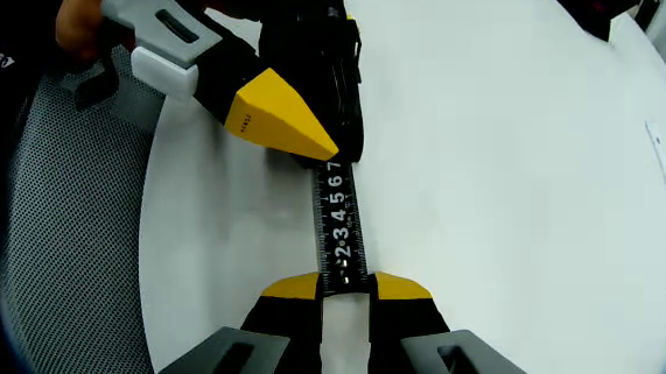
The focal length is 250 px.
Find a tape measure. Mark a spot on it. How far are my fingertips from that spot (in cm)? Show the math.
Where the fingertips would meet: pixel (353, 263), depth: about 12.5 cm
Tape measure: pixel (342, 265), depth: about 10.5 cm
Forward = object depth - fingertip depth = 10.5 - 12.5 = -2.0 cm
Right of the fingertips: about -0.6 cm
Down from the fingertips: about -0.9 cm
Straight-line distance = sqrt(forward^2 + right^2 + down^2) = sqrt((-2.0)^2 + (-0.6)^2 + (-0.9)^2) = 2.3 cm
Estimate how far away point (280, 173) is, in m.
0.158
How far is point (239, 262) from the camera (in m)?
0.133
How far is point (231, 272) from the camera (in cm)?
13.1
